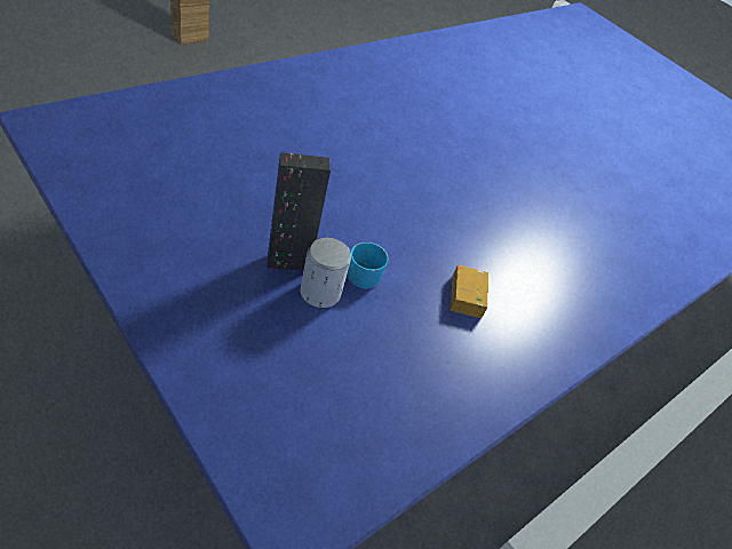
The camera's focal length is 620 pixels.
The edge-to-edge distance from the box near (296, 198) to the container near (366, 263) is 6.7 cm.
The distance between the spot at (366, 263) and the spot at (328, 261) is 17.2 cm.
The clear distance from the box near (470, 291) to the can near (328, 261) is 20.6 cm.
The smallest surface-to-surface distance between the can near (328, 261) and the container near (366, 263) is 2.6 cm.
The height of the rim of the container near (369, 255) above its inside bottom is 5.0 cm.
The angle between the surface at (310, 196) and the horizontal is 90 degrees.
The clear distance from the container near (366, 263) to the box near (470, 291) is 13.6 cm.
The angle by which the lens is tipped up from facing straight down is 43 degrees.
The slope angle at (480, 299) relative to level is 1 degree.
